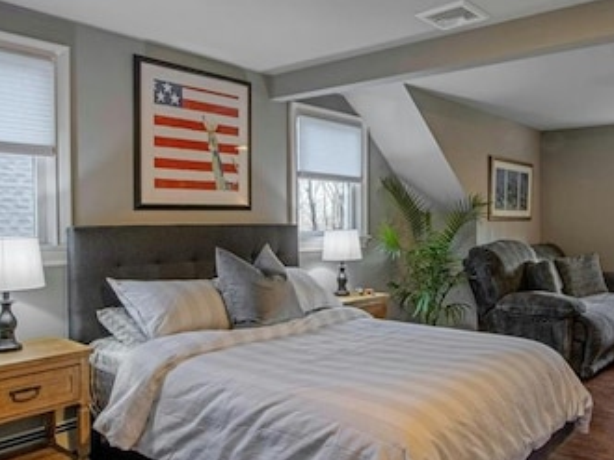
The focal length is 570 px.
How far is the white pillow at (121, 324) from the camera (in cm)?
297.5
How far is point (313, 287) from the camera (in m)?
3.60
